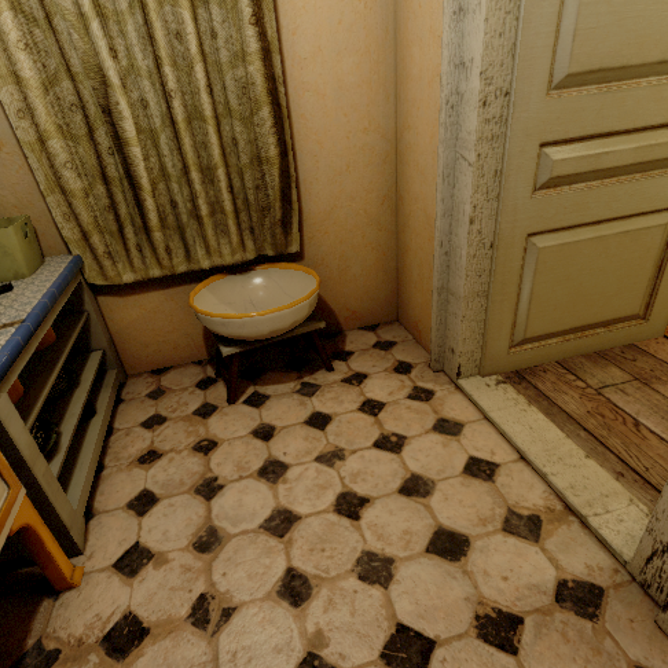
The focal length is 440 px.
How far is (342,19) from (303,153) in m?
0.62

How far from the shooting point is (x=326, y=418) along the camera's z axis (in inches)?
86.4

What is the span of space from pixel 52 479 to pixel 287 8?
227 cm

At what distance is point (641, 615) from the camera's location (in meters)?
1.30

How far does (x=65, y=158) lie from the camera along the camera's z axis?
2.07 meters

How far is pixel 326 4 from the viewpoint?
7.15 feet

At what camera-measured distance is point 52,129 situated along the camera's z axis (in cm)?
200

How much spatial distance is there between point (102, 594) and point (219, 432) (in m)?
0.86

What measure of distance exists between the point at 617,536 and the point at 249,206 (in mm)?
2174

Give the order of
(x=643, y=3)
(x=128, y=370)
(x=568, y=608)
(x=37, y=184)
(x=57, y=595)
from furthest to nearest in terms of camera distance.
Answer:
(x=128, y=370) → (x=37, y=184) → (x=643, y=3) → (x=57, y=595) → (x=568, y=608)

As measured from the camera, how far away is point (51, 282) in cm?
190

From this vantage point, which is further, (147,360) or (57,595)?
(147,360)

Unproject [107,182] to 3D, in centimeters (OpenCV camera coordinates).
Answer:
(-112, -74, 217)

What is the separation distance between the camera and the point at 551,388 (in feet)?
7.46

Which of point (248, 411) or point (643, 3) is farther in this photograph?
point (248, 411)

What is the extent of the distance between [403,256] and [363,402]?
0.99m

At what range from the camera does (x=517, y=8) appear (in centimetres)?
164

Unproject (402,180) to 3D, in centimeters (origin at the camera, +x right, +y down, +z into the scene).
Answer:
(38, -86, 257)

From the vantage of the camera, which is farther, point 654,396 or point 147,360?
point 147,360

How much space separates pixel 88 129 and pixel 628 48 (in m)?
2.28

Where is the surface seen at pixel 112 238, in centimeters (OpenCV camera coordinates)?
(-117, -50, 228)

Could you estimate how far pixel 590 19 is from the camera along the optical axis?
1694 millimetres

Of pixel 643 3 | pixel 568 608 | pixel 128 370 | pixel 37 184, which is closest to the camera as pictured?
pixel 568 608
